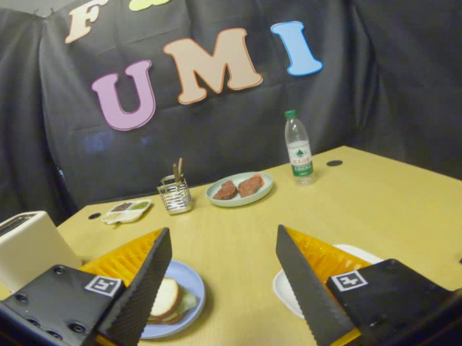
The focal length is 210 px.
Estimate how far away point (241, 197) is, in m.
0.58
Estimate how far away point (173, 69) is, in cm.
85.3
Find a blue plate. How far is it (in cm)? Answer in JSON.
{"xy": [181, 272], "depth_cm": 28.6}
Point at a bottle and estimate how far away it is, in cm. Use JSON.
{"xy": [297, 141], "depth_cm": 55.5}
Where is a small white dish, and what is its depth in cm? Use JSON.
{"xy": [239, 201], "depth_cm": 53.8}
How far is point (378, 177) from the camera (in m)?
0.47
